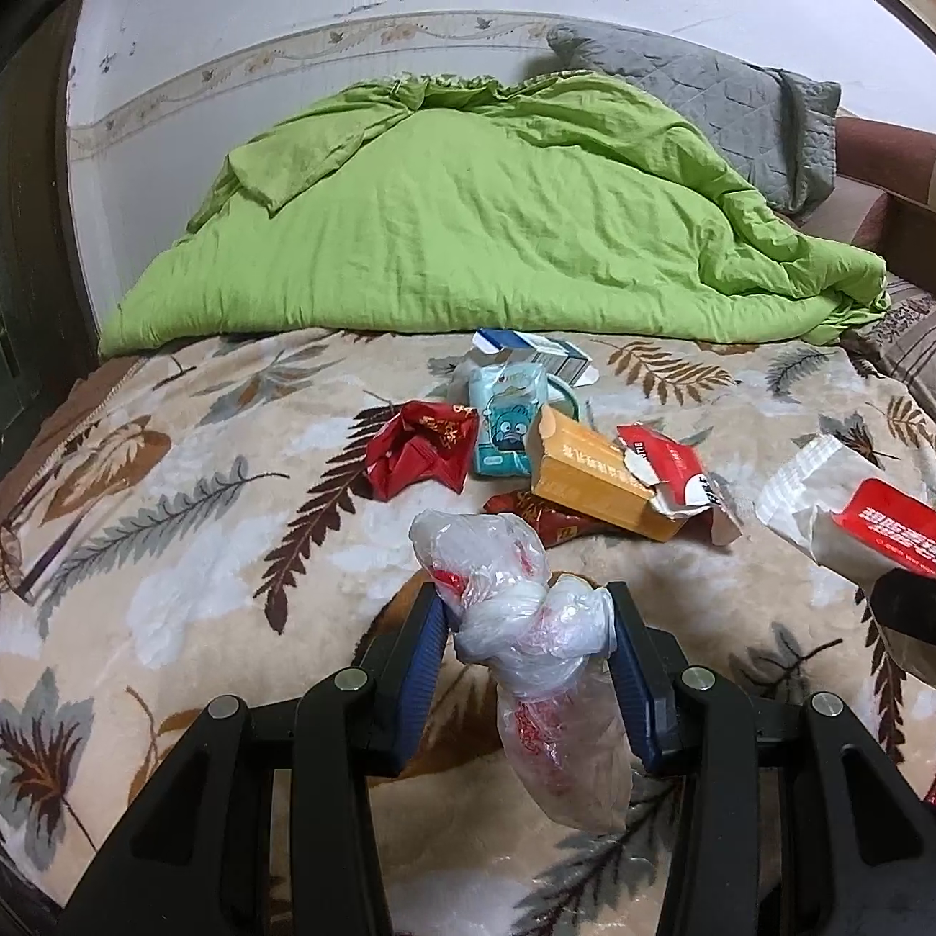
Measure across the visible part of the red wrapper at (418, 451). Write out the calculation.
Actual size ≈ 7.0 cm
Edge pixels: (366, 451), (472, 451)
Apparent size = 472 − 366 = 106 px
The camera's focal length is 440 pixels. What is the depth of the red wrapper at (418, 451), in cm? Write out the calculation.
Distance from the camera = focal length × actual size / apparent size = 440 × 7.0 / 106 = 29.1 cm
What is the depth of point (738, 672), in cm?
18.8
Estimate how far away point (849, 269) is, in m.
0.491
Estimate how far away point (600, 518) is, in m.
0.248
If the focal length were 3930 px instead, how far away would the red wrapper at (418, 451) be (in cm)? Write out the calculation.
Distance from the camera = focal length × actual size / apparent size = 3930 × 7.0 / 106 = 259.5 cm
